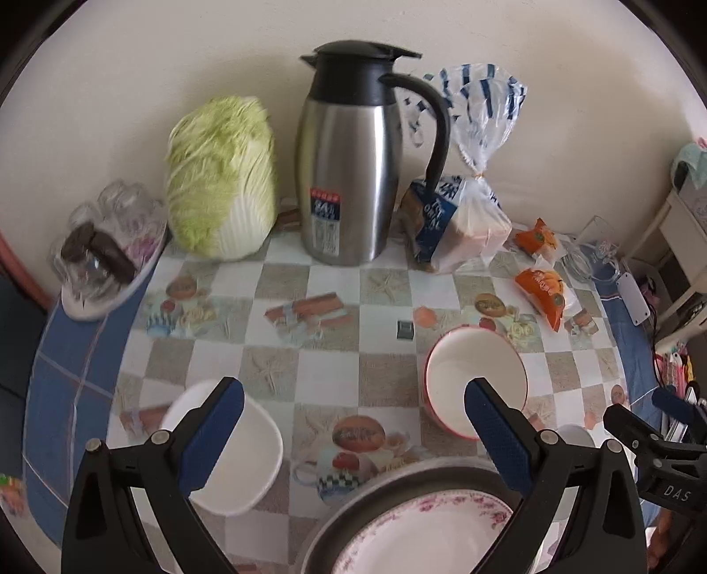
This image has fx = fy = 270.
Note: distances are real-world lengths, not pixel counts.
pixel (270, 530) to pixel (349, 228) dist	347 millimetres
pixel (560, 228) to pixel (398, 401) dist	524 millimetres
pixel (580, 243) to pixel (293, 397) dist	550 millimetres
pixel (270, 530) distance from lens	191 millimetres
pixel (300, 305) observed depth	329 millimetres
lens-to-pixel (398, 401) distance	276 millimetres
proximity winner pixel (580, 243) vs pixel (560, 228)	pixel (580, 243)
